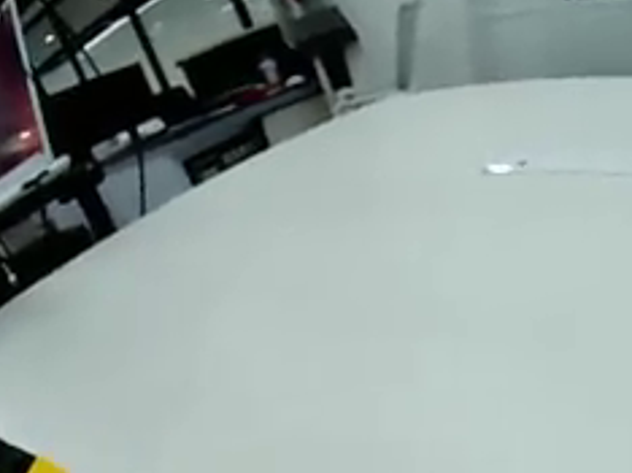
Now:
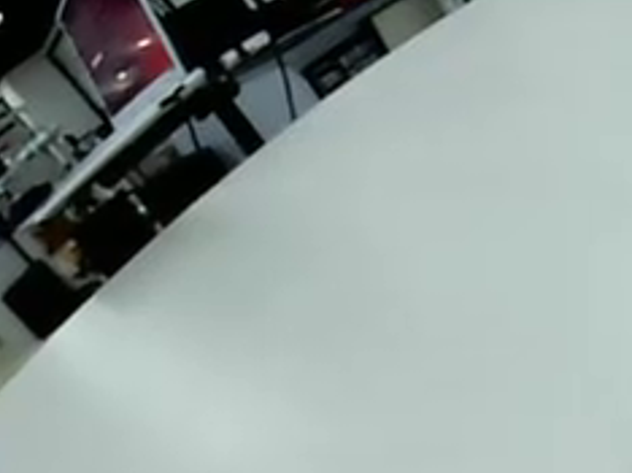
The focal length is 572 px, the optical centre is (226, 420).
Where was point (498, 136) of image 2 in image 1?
[292, 247]
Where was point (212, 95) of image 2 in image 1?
[74, 182]
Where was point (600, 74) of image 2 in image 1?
[407, 195]
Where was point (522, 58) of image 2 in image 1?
[351, 175]
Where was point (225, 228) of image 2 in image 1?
[55, 307]
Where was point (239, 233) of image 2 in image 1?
[63, 314]
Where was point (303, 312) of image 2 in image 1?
[84, 386]
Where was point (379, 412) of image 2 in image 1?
[109, 468]
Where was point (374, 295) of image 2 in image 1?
[138, 377]
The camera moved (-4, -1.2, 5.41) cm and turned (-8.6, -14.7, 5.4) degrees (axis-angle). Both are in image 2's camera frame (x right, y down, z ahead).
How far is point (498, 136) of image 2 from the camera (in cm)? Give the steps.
In image 1: (292, 247)
Lens distortion: too large to triangulate
Estimated depth ≈ 29.5 cm
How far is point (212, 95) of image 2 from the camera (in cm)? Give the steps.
In image 1: (74, 182)
Lens distortion: too large to triangulate
Estimated depth ≈ 62.1 cm
